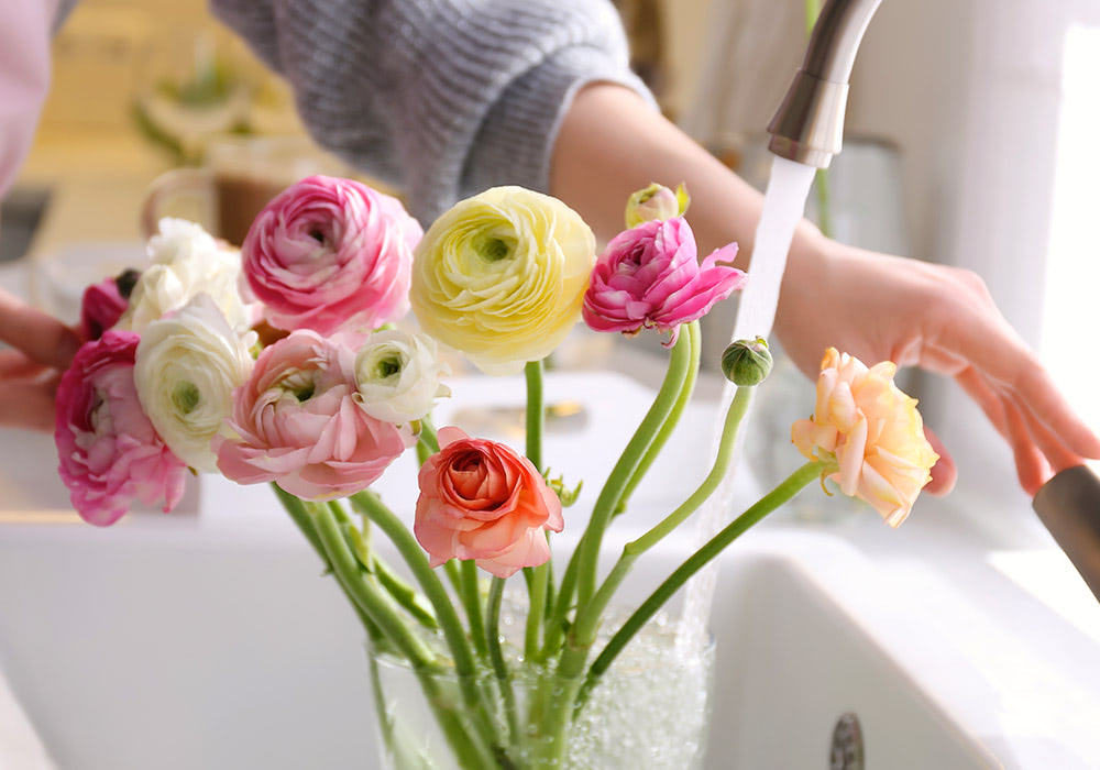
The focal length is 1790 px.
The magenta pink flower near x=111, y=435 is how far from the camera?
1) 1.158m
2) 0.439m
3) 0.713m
3

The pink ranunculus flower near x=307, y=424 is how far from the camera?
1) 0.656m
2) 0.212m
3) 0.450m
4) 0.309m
1

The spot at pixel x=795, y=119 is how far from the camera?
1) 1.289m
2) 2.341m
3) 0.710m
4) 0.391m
3

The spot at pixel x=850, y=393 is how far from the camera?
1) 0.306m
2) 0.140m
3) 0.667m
3

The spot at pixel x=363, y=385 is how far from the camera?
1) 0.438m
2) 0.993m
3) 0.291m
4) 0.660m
4

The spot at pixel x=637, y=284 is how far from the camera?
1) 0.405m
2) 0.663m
2

